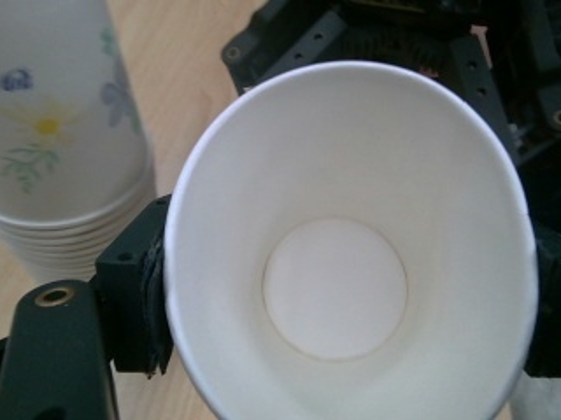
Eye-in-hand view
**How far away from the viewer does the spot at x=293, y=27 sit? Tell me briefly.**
Maybe 14.8 cm.

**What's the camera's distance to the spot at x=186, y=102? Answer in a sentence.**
The camera is 32.3 cm from the spot at x=186, y=102.

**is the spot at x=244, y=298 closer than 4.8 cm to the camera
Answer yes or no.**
no

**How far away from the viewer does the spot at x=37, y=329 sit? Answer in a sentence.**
The depth is 5.7 cm.

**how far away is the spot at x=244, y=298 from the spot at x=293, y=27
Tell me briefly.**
Best guess: 10.8 cm.

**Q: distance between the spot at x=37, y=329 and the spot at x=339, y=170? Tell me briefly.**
About 7.3 cm.

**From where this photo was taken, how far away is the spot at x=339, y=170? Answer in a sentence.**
Its depth is about 10.0 cm.

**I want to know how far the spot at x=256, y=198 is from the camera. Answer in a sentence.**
The depth is 9.7 cm.

